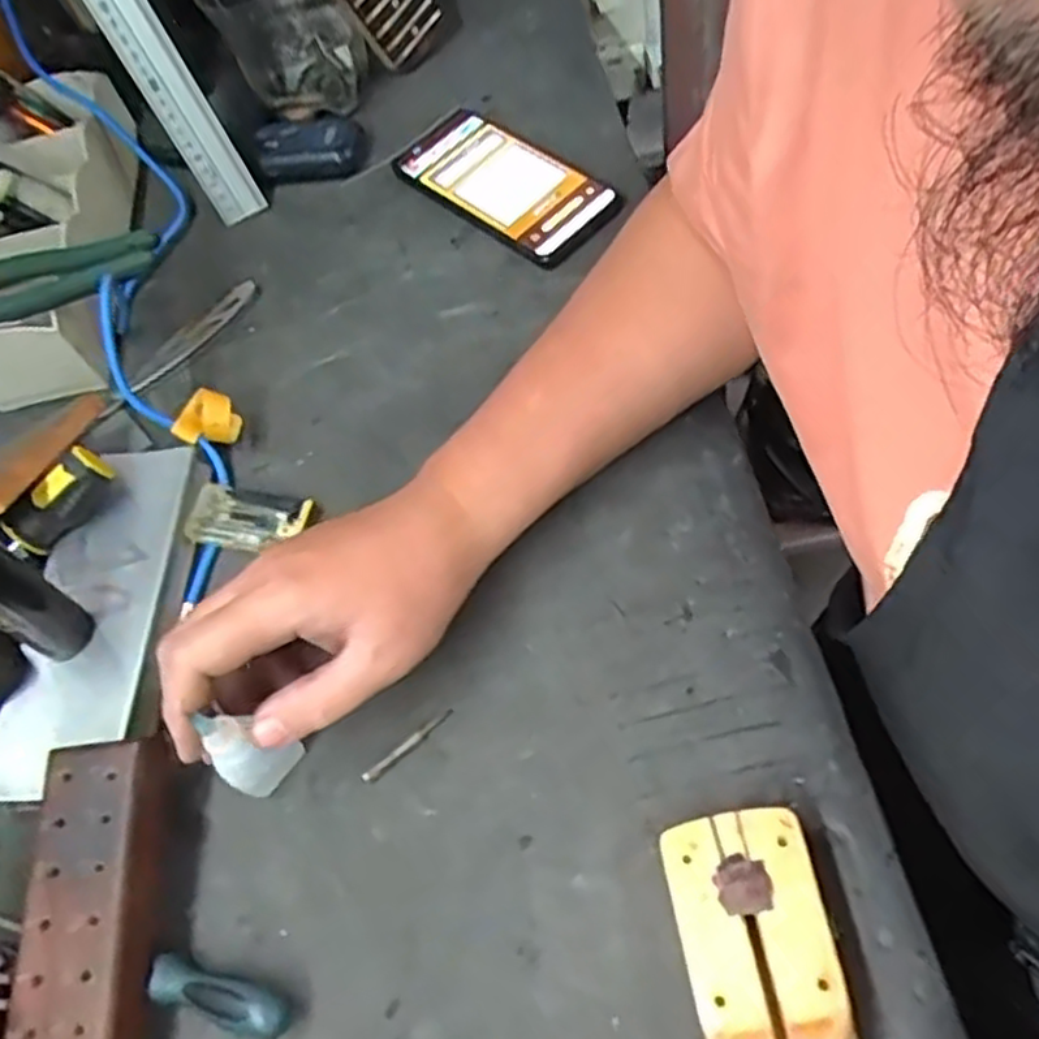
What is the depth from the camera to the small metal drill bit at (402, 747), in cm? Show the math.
Edges: (363, 782), (452, 710)
Real span across the view ≈ 5.5 cm
Span in pixels = sqrt((452 - 363)^2 + (782 - 710)^2) = 114 px
Focal length ≈ 870 px
Distance = focal length * real span / span in pixels = 870 * 5.5 / 114 = 42.0 cm
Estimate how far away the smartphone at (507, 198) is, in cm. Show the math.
Edges: (427, 133), (591, 236)
Real span across the view ≈ 13.4 cm
Span in pixels = sqrt((591 - 427)^2 + (236 - 133)^2) = 194 px
Distance = focal length * real span / span in pixels = 870 * 13.4 / 194 = 60.1 cm
